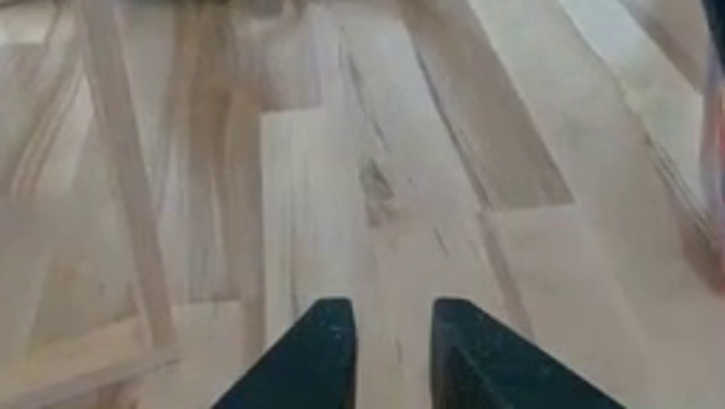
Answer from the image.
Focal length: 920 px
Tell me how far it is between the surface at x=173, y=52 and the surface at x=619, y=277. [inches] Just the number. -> 11.5
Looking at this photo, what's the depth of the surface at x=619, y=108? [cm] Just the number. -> 44.9
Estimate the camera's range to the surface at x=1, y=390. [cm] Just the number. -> 30.0
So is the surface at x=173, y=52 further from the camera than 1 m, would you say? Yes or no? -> No
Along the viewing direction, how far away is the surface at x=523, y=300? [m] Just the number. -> 0.339
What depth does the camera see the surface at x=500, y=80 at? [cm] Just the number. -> 47.9
